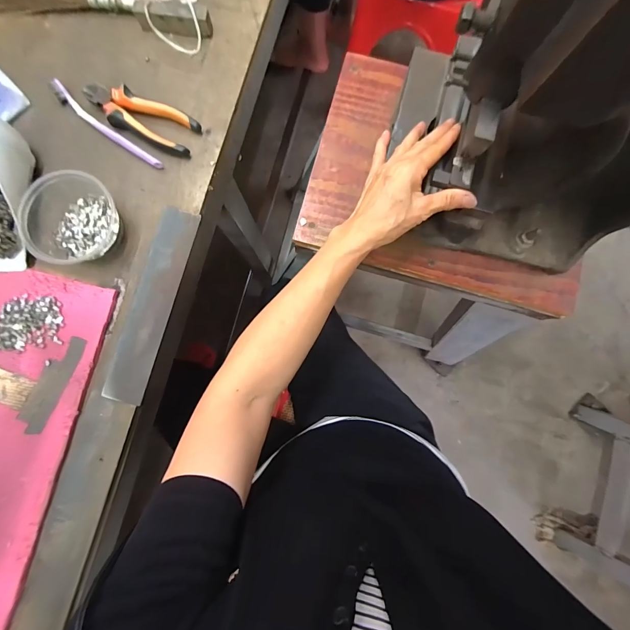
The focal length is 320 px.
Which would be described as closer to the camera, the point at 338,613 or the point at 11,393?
the point at 338,613

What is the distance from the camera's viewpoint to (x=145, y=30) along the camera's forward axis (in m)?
0.417

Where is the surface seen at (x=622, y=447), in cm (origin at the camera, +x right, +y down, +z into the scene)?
(87.6, 37.6, 91.0)

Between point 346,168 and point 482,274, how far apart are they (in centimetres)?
24.4

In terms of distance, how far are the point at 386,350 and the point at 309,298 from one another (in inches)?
31.68

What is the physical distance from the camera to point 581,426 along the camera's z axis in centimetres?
105.6

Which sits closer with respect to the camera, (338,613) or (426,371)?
(338,613)

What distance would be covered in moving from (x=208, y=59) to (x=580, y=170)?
463 millimetres

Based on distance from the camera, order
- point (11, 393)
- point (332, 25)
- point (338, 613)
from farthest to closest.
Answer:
point (332, 25) → point (11, 393) → point (338, 613)

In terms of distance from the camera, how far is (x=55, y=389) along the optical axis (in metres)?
0.377

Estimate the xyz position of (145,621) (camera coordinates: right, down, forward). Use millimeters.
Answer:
(-93, 168, 177)

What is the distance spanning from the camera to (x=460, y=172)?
1.056 feet

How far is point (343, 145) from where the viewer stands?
18.06 inches

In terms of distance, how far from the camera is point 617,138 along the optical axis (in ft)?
0.807

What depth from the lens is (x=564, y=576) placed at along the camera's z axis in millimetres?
966

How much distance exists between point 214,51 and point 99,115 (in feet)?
0.576

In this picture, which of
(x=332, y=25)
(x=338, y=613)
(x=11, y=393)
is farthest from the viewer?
(x=332, y=25)

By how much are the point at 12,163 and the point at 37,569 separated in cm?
46.9

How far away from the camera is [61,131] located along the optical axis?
41.2 cm

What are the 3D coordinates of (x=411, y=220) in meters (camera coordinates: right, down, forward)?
(0.099, -0.098, 0.324)

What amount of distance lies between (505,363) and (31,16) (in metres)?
1.340

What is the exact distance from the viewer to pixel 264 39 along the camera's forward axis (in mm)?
443

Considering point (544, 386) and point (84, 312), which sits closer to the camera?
point (84, 312)
